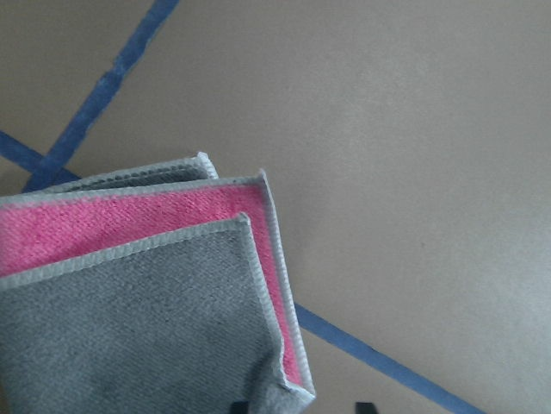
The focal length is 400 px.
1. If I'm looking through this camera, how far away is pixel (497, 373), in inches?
Roughly 10.5 in from the viewpoint.
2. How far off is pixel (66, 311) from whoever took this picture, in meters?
About 0.175 m.
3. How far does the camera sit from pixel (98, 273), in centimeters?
18.1 cm, roughly.
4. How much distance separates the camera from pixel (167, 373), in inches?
It's roughly 7.4 in from the lens.
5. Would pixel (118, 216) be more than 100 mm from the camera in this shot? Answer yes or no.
Yes.
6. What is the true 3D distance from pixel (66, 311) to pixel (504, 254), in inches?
Roughly 10.5 in.
